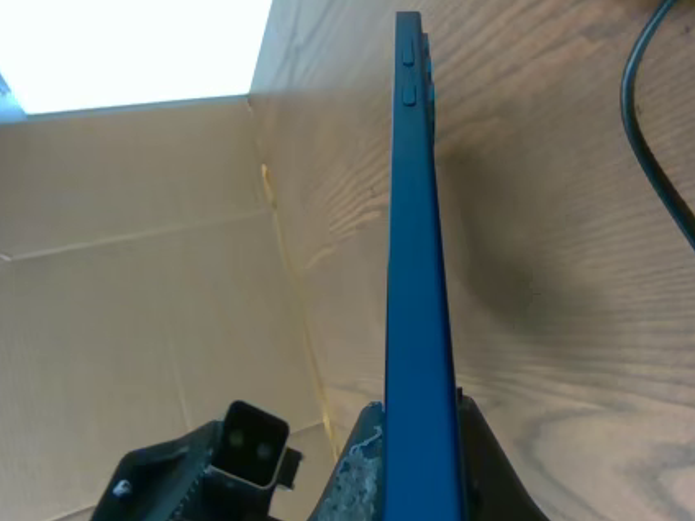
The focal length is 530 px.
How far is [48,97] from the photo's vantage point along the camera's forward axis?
0.847 metres

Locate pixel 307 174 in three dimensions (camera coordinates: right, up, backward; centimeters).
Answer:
(-5.3, 11.8, -73.4)

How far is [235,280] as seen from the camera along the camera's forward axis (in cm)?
90.5

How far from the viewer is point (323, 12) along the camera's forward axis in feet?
1.803

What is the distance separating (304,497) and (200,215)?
0.491 metres

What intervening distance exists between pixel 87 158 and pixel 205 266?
245mm

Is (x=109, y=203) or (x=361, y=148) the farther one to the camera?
(x=109, y=203)

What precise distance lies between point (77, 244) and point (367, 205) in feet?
1.688

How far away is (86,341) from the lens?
822mm

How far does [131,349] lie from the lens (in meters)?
0.838

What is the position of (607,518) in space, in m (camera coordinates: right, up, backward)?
(0.155, -0.155, -0.305)

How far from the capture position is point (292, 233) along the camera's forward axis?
89.0 cm

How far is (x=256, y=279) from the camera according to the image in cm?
91.7

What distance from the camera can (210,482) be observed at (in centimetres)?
29.2

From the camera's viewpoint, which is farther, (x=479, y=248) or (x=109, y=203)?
(x=109, y=203)

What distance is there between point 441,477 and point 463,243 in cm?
33.9

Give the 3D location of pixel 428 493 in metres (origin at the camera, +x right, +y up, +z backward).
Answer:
(0.010, -0.028, -0.064)

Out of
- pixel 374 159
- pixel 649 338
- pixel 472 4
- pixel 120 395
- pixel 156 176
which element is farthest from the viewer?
pixel 156 176

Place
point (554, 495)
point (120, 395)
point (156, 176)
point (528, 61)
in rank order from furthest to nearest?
point (156, 176)
point (120, 395)
point (554, 495)
point (528, 61)

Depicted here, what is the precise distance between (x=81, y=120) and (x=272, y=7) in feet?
1.233

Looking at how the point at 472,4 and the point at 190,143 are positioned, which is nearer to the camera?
the point at 472,4

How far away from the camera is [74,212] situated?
84.9 centimetres

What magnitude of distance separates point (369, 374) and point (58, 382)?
0.458 meters
